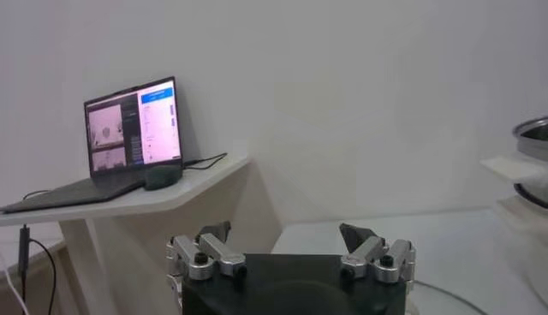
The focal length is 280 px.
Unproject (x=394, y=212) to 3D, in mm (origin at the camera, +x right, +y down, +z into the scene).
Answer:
(291, 132, 686)

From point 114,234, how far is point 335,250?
0.837 meters

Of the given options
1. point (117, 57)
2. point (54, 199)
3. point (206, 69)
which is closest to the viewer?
point (54, 199)

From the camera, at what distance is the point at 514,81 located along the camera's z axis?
0.562m

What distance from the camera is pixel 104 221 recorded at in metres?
1.024

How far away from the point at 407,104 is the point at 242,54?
0.422 m

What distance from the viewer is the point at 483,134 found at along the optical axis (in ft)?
1.960

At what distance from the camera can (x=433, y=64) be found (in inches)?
23.65

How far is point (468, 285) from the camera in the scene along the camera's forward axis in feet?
1.371

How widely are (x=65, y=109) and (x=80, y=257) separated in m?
0.500

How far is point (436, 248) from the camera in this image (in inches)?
20.59

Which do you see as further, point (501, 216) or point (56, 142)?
point (56, 142)

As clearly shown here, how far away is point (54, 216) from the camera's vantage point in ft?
1.816

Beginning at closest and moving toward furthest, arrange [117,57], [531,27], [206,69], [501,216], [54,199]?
[501,216]
[531,27]
[54,199]
[206,69]
[117,57]

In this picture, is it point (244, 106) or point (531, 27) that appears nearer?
point (531, 27)

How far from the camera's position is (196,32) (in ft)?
2.489

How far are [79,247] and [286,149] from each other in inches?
27.60

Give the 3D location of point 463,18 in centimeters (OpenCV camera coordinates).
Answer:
(38.3, -28.5, 56.7)

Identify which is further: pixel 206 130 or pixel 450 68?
pixel 206 130

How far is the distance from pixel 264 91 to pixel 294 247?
0.397 meters

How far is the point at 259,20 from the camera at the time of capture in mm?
698

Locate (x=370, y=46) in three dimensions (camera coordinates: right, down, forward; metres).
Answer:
(0.214, -0.253, 0.633)

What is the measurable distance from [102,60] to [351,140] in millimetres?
796
